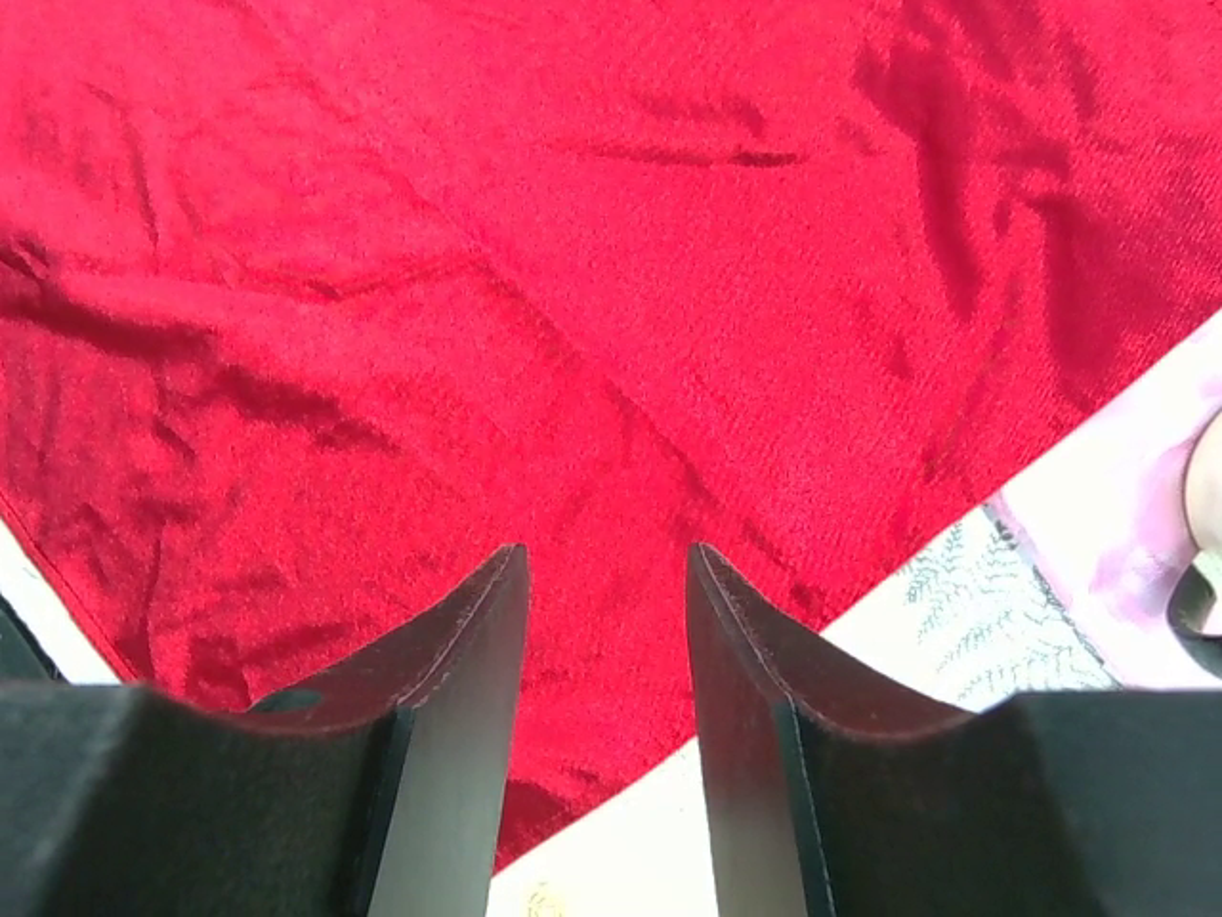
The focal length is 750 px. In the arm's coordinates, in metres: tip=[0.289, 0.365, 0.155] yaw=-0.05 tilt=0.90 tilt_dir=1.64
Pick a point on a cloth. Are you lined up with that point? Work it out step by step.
Cloth: at (1096, 507)
Spot straight below the gripper: (661, 524)
Gap right in the picture ≈ 0.148 m
Gap up in the picture ≈ 0.008 m
Picture right, in the arm's axes = (cos(yaw), sin(yaw)) = (cos(-0.05), sin(-0.05)) = (0.999, -0.050)
Picture up, in the arm's axes = (-sin(yaw), cos(yaw)) = (0.050, 0.999)
Move = gap right × picture right + gap up × picture up = 0.148 × (0.999, -0.050) + 0.008 × (0.050, 0.999) = (0.148, 0.001) m
New position = tip + move = (0.289, 0.365) + (0.148, 0.001) = (0.437, 0.366) m
Distance to move = √(0.148² + 0.001²) = 0.148 m
Lined up (within 0.02 m)? 0.148 ≥ 0.02, so no
